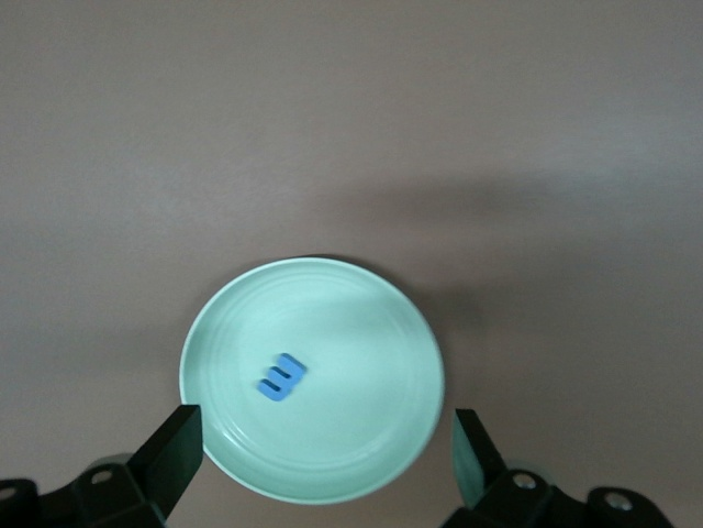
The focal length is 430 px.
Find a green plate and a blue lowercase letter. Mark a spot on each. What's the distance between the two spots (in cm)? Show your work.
Green plate: pixel (416, 330), depth ≈ 32.2 cm
Blue lowercase letter: pixel (282, 378), depth ≈ 33.9 cm
Difference across the image ≈ 11.2 cm
Depth difference = 33.9 − 32.2 = 1.7 cm
Straight-line distance = √(difference across the image² + depth difference²) = √(11.2² + 1.7²) = 11.3 cm
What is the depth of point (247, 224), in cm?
32.9
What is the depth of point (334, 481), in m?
0.349
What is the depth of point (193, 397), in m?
0.331
